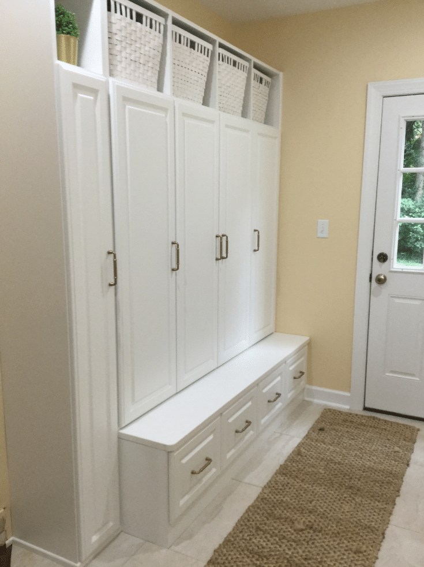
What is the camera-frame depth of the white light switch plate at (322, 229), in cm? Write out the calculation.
Edge pixels: (323, 219), (322, 237)
Physical size across the line of sight ≈ 12.1 cm
Size in pixels = √((323 − 322)² + (237 − 219)²) = 18 px
Focal length ≈ 500 px
Distance from the camera = focal length × physical size ÷ size in pixels = 500 × 12.1 ÷ 18 = 336.1 cm
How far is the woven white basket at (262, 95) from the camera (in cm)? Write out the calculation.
Edge pixels: (262, 73), (259, 122)
Physical size across the line of sight ≈ 30.7 cm
Size in pixels = √((262 − 259)² + (122 − 73)²) = 49 px
Distance from the camera = focal length × physical size ÷ size in pixels = 500 × 30.7 ÷ 49 = 313.3 cm
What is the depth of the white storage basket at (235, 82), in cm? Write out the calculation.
Edge pixels: (232, 54), (231, 114)
Physical size across the line of sight ≈ 32.6 cm
Size in pixels = √((232 − 231)² + (114 − 54)²) = 60 px
Distance from the camera = focal length × physical size ÷ size in pixels = 500 × 32.6 ÷ 60 = 271.7 cm
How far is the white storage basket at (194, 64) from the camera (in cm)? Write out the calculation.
Edge pixels: (173, 25), (201, 104)
Physical size across the line of sight ≈ 39.4 cm
Size in pixels = √((201 − 173)² + (104 − 25)²) = 84 px
Distance from the camera = focal length × physical size ÷ size in pixels = 500 × 39.4 ÷ 84 = 234.5 cm
